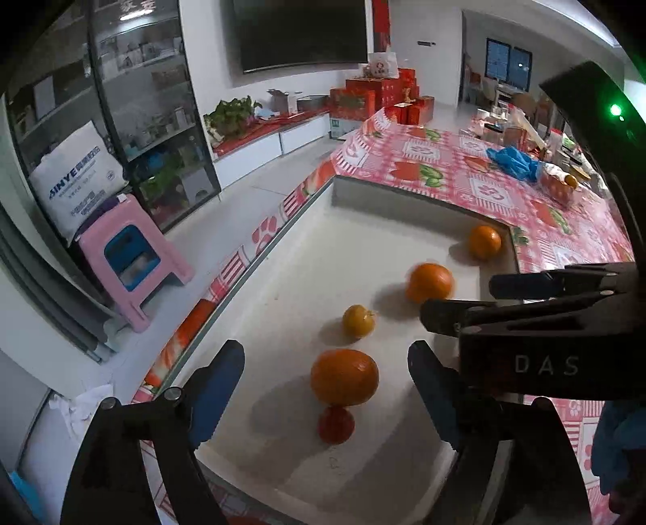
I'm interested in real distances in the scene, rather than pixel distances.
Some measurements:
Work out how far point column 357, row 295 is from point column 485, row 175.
371mm
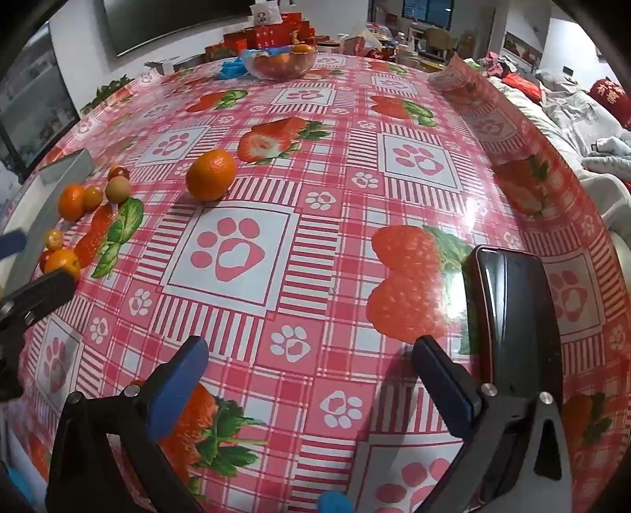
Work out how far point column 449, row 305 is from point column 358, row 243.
66mm
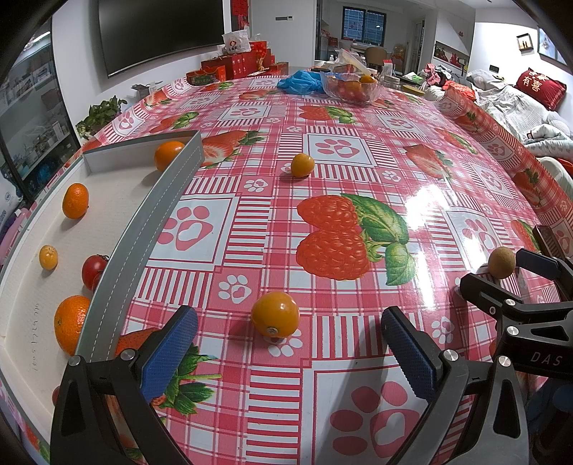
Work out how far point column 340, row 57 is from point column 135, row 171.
1154mm
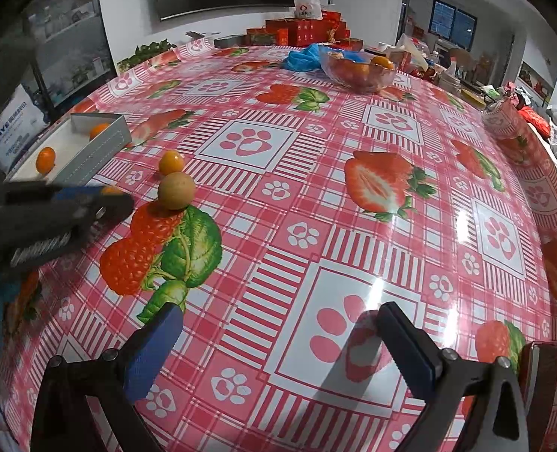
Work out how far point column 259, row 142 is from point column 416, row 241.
152mm
